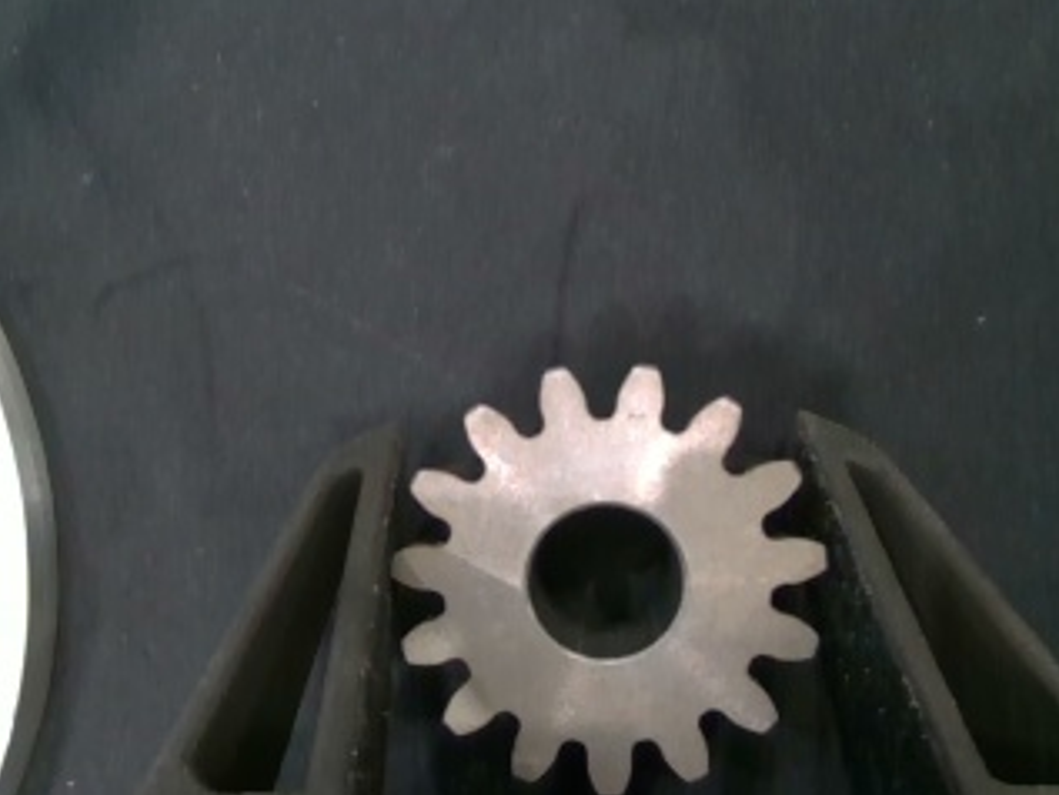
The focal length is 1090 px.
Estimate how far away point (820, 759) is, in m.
0.127
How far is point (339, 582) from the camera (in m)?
0.104
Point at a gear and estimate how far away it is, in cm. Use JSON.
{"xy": [606, 572], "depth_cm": 12.2}
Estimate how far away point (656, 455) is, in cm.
11.0
